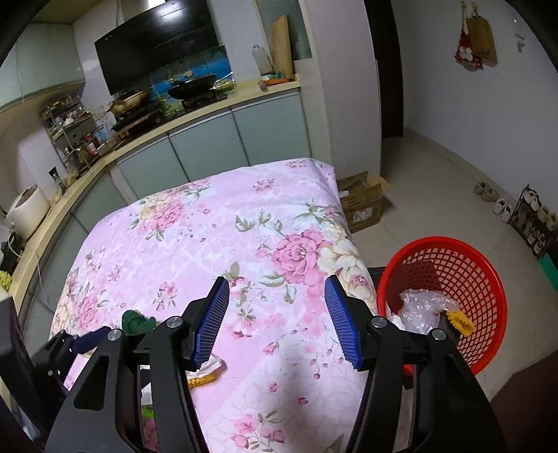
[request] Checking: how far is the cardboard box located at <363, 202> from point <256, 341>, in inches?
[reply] A string stretched from the cardboard box located at <363, 202> to point <256, 341> would measure 38.6 inches.
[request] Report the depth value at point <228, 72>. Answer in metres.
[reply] In camera coordinates, point <228, 72> has a depth of 1.230 metres.
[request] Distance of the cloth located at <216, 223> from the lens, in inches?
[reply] The cloth located at <216, 223> has a depth from the camera of 14.1 inches.
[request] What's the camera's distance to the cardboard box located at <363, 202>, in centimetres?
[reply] In camera coordinates, the cardboard box located at <363, 202> has a depth of 103.3 centimetres.
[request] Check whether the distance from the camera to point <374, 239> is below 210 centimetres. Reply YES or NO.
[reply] YES
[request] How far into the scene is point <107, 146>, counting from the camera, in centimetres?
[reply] The distance from the camera to point <107, 146> is 102.5 centimetres.
